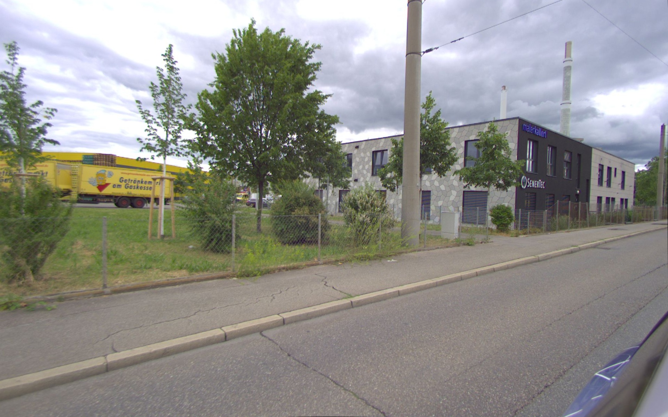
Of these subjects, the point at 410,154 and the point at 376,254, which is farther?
the point at 410,154

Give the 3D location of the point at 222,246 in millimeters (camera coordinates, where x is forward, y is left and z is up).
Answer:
(8559, 2663, -993)

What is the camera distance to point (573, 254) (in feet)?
36.4

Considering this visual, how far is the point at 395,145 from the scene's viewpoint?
13.6m

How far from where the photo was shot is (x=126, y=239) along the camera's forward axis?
9.72 m

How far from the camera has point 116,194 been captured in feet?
109

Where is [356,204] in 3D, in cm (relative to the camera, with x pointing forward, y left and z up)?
(1068, -84, -1)

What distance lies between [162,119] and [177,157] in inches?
45.6

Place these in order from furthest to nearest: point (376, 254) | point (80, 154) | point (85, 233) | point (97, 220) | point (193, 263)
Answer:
point (80, 154) > point (97, 220) > point (85, 233) > point (376, 254) > point (193, 263)

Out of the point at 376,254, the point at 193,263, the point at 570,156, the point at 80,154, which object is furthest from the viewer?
the point at 80,154

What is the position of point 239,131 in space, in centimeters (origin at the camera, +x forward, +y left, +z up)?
(1288, 336, 264)

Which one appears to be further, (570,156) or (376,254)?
(570,156)

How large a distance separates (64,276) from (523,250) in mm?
11627

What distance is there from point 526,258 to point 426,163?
4.85 meters

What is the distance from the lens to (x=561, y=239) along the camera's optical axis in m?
14.1

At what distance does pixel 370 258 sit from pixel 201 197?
453 centimetres

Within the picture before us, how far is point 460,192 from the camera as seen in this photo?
27369mm

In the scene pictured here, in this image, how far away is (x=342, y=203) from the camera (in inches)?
427

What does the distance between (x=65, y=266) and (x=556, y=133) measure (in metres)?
32.8

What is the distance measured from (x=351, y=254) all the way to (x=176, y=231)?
725 cm

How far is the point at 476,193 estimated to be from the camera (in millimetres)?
26458

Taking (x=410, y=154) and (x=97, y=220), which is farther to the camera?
(x=97, y=220)

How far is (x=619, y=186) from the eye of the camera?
1647 inches
